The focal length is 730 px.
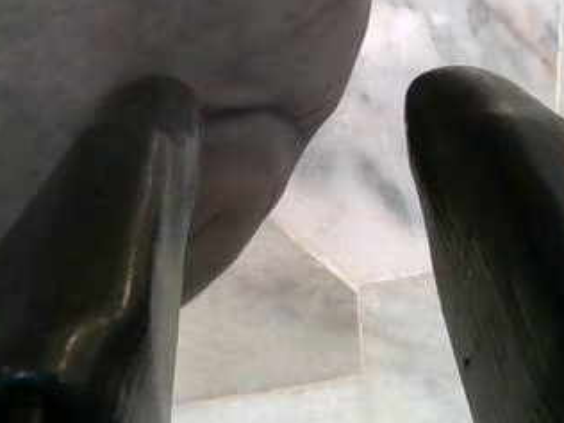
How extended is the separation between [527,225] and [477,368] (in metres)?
0.02

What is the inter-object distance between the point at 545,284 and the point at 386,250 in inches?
24.76

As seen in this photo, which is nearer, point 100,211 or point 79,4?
point 100,211

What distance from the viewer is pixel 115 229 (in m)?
0.06

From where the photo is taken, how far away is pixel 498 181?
73 mm

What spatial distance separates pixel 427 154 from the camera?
9.0 centimetres

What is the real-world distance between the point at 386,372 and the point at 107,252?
2.184ft

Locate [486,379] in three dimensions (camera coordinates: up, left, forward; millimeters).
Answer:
(-17, -20, 77)

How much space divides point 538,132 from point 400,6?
617mm

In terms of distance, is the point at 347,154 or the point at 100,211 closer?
the point at 100,211

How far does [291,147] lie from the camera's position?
0.438 feet

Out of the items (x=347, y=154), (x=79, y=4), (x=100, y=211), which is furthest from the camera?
(x=347, y=154)

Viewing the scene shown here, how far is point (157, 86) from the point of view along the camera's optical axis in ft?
0.28

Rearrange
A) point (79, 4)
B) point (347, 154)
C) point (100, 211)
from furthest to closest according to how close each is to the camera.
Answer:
point (347, 154)
point (79, 4)
point (100, 211)

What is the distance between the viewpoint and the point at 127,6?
98 mm

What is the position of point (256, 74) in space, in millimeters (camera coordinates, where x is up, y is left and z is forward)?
(23, 4, 117)

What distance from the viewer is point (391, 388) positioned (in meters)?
0.70

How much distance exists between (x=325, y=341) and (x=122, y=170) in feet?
2.06

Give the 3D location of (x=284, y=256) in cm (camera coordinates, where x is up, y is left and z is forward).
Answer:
(-3.9, -0.1, 66.6)

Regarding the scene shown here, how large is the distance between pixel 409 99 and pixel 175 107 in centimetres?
3.4

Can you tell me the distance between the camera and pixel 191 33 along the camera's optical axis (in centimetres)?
10.6

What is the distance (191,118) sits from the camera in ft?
0.28

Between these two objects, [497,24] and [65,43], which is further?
[497,24]
